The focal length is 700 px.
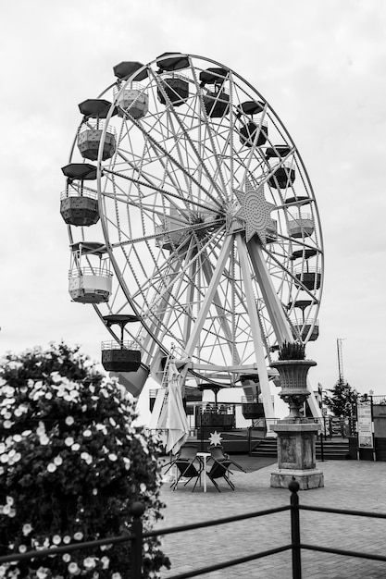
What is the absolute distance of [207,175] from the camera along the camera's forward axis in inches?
1168

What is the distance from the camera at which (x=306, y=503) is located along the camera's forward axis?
527 inches

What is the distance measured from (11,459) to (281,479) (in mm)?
12164

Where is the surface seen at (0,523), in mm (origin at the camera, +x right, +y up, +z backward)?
(-1394, -1699, -5070)

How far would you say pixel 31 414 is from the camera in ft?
17.4

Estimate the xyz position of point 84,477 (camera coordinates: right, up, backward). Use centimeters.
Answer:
(-77, -133, -495)

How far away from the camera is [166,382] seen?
22125 millimetres

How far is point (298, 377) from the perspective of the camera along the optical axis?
17.0m

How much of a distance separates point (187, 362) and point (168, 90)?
43.6 feet

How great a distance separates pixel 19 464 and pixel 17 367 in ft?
2.79

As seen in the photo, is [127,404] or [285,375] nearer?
[127,404]

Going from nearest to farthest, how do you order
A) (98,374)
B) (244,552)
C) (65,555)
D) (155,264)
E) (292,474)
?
(65,555) < (98,374) < (244,552) < (292,474) < (155,264)

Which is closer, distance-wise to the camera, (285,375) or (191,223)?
(285,375)

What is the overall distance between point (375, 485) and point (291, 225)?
21612mm

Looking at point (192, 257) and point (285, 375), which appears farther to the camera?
point (192, 257)

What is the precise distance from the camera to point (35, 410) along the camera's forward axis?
17.5 feet

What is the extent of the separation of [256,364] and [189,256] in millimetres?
5811

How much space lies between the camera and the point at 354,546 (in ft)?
29.2

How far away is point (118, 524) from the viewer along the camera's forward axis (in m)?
5.15

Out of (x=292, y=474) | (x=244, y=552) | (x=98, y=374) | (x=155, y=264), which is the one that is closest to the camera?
(x=98, y=374)

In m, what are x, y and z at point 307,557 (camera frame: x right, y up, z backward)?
(1.36, -3.17, -8.28)

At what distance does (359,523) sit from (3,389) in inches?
287

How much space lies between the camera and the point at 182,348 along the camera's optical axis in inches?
1192
